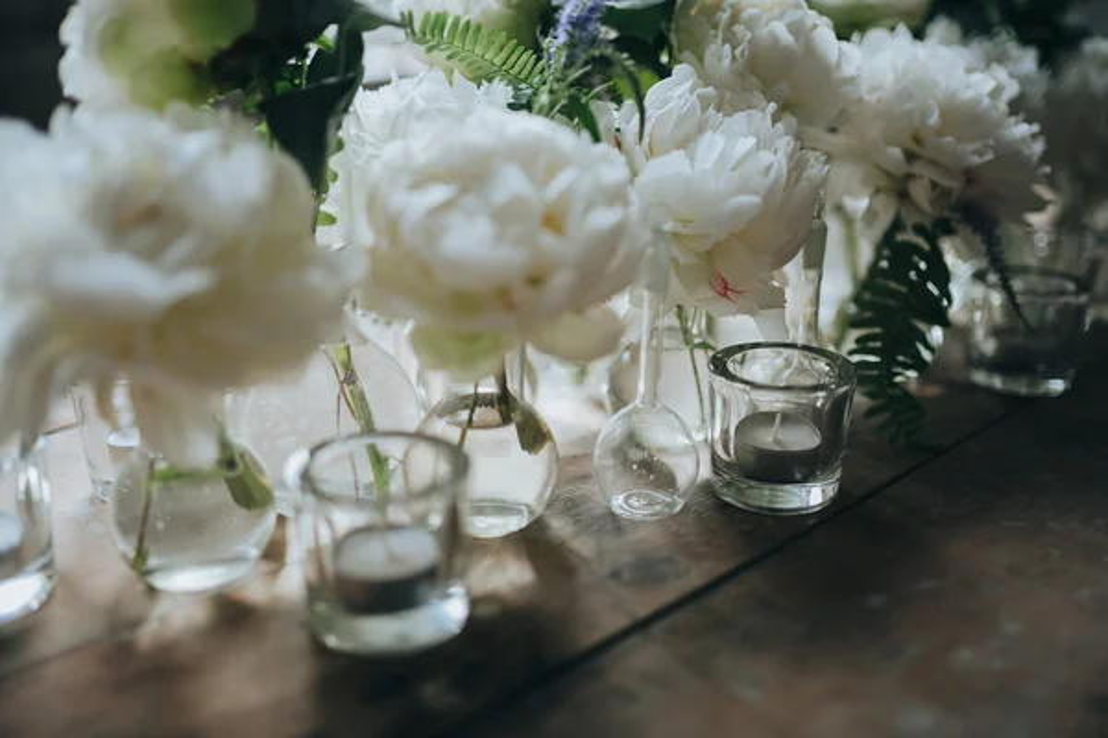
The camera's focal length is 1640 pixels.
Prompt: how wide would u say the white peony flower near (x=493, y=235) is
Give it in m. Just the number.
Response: 0.093

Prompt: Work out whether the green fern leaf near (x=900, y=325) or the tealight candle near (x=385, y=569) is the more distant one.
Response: green fern leaf

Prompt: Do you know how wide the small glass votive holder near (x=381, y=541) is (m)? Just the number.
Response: 0.052

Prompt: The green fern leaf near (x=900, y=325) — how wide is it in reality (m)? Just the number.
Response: 0.044

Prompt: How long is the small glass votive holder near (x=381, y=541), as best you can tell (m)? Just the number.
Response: 0.074

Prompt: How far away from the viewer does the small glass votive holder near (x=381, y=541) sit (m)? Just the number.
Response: 0.546

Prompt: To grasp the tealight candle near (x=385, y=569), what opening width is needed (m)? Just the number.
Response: 0.035

